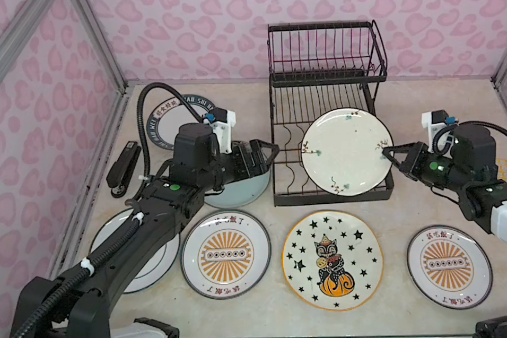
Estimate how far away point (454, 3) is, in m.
1.07
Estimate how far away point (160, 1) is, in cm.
105.6
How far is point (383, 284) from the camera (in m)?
0.84
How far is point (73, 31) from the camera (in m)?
1.03
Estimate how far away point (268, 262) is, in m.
0.85
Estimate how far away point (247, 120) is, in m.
1.14
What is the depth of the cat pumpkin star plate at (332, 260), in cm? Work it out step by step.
Edge pixels: (324, 311), (341, 210)
Actual size ≈ 21.8 cm
Size in the image = √((341 − 324)² + (311 − 210)²) = 102 px
Focal length ≈ 400 px
Depth = focal length × actual size ÷ size in the image = 400 × 21.8 ÷ 102 = 85.5 cm
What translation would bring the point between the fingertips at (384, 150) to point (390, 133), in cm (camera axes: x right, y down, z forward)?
1.4, -3.6, 0.8
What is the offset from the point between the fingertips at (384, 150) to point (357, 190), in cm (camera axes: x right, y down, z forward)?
-6.1, 7.9, -2.7
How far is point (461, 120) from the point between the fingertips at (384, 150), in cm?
16.5
